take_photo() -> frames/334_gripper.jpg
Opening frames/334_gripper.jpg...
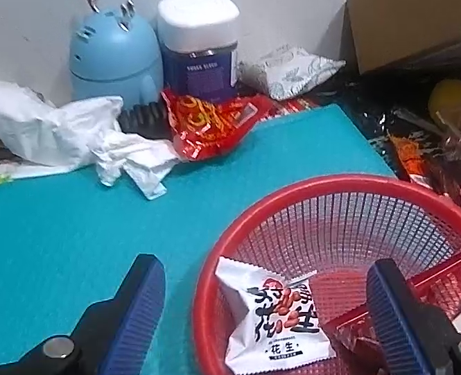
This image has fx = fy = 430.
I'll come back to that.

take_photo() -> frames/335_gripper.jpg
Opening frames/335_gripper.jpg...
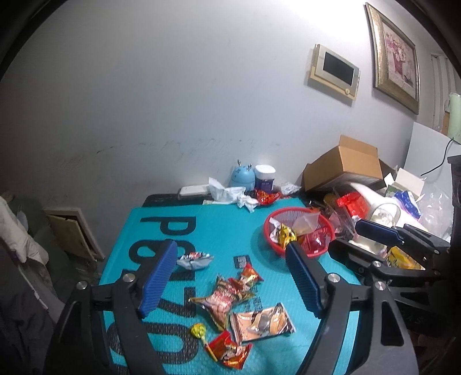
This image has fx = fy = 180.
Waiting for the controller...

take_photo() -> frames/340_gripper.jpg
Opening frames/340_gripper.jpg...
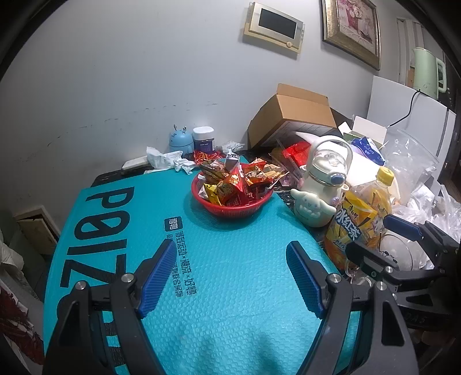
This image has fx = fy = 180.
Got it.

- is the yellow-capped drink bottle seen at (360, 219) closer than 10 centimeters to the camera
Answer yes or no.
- No
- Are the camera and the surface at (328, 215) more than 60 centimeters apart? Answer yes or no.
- No
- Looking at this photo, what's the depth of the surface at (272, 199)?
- 41.8 centimeters
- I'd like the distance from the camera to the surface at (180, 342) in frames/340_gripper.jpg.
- 17.8 centimeters
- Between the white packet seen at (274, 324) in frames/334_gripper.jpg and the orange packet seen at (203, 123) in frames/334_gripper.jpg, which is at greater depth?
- The orange packet
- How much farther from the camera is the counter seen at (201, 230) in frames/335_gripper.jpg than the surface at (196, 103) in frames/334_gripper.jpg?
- 11.0 centimeters
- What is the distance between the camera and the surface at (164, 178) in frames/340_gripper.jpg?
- 50.0 centimeters
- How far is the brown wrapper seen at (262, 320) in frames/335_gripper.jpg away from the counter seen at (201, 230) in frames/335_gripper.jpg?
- 28.8 centimeters
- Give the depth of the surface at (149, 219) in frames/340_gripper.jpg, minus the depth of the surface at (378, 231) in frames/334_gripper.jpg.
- 8.6 centimeters
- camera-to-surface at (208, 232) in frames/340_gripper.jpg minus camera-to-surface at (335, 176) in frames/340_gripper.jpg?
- 8.0 centimeters
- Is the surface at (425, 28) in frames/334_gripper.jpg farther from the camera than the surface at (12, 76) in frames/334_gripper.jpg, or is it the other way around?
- The surface at (12, 76) in frames/334_gripper.jpg
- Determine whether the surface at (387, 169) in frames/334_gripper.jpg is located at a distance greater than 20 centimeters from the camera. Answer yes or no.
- Yes
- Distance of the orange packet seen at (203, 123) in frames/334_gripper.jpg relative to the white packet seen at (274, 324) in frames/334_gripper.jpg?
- 17.5 centimeters
